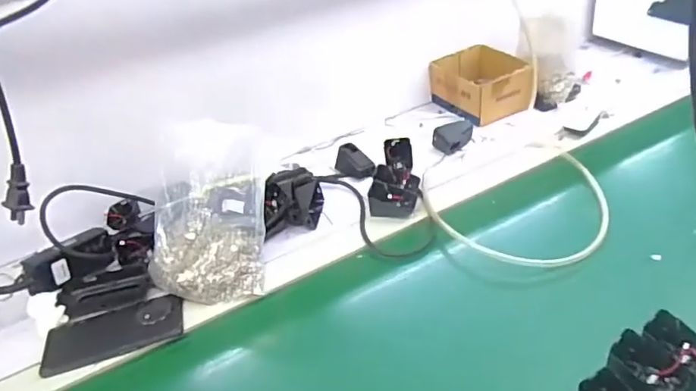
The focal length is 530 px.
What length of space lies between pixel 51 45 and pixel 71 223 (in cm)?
23.2

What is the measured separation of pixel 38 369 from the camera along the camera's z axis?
1.999ft

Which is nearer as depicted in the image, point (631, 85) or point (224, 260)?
point (224, 260)

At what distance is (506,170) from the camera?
0.81 metres

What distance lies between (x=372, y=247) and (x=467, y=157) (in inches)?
9.76

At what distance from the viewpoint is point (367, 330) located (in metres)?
0.70

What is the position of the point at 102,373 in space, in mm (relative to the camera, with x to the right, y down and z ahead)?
(-280, 203, 605)

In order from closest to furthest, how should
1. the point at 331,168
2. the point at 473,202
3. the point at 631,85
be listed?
the point at 473,202
the point at 331,168
the point at 631,85

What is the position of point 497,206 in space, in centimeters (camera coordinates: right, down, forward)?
(21.8, 1.6, 77.1)

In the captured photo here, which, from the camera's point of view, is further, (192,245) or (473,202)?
(473,202)

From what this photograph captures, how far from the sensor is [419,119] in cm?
98.1

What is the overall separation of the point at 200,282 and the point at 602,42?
37.04 inches

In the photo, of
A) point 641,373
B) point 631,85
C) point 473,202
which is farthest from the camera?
point 631,85

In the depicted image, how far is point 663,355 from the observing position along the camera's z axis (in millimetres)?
523

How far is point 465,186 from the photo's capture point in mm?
783

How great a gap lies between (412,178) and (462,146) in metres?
0.14

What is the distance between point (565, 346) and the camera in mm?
677

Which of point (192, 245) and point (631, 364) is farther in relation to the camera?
point (192, 245)

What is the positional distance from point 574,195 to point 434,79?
0.35 meters

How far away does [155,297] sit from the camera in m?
0.68

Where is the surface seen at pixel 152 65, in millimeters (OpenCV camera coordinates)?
(-281, -187, 764)

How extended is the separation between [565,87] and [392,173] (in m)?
0.38

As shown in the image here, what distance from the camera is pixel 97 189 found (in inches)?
28.58
